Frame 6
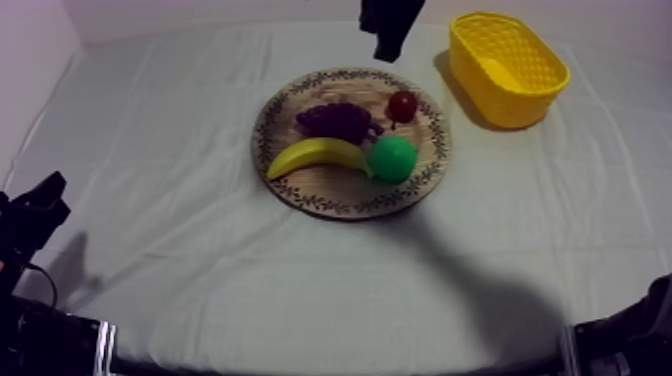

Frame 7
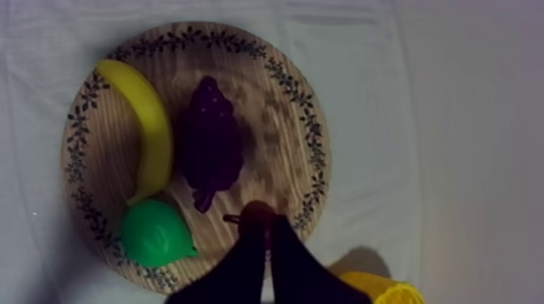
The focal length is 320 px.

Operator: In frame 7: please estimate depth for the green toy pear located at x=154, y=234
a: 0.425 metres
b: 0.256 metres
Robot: b: 0.256 metres
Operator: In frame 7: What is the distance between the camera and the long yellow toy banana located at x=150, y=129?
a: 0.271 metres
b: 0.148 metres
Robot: a: 0.271 metres
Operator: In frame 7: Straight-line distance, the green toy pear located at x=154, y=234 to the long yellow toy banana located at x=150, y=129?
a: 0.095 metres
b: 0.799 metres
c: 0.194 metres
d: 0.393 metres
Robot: a: 0.095 metres
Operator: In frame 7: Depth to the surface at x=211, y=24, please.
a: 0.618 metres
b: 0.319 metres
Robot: b: 0.319 metres
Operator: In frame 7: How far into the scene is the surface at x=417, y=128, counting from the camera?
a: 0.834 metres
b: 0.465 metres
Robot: b: 0.465 metres
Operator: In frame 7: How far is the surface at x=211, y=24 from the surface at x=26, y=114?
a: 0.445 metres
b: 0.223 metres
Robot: b: 0.223 metres
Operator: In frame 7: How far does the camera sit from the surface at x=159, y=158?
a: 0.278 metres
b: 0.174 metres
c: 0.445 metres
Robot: a: 0.278 metres
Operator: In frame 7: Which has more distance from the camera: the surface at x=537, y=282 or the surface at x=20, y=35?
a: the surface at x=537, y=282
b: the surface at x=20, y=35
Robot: a: the surface at x=537, y=282
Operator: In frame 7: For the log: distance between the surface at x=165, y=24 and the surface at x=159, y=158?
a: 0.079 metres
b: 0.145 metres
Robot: b: 0.145 metres
